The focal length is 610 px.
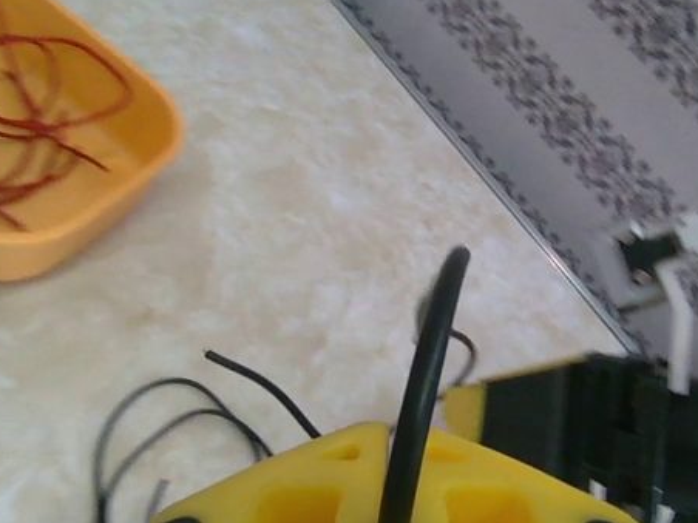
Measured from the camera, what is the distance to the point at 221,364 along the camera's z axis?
39.1 cm

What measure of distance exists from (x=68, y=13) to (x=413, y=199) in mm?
313

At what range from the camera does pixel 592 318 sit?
597 millimetres

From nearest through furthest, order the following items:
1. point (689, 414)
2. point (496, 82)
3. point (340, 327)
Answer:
point (689, 414), point (340, 327), point (496, 82)

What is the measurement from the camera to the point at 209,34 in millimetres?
554

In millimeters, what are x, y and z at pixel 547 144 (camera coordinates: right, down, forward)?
(223, -132, 664)

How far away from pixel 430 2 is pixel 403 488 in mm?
720

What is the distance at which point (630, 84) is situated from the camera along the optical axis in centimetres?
58.1

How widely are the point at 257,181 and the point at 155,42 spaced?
0.156 metres

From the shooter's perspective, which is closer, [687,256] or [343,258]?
[687,256]

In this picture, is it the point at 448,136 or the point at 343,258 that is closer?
the point at 343,258

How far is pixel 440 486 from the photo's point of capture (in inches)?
2.85

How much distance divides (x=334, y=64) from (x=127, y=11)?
20.2 centimetres

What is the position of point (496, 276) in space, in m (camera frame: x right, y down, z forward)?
(0.138, 0.014, 0.562)

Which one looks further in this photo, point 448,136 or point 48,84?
point 448,136

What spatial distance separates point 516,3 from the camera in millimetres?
629

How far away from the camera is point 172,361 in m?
0.379

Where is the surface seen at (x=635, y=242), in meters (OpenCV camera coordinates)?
(0.124, -0.008, 0.254)

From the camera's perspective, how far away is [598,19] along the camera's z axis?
0.579 meters

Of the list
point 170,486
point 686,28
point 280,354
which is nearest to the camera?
point 170,486

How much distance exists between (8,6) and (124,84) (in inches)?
3.83

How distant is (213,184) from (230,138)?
0.054 metres

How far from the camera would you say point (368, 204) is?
532 millimetres
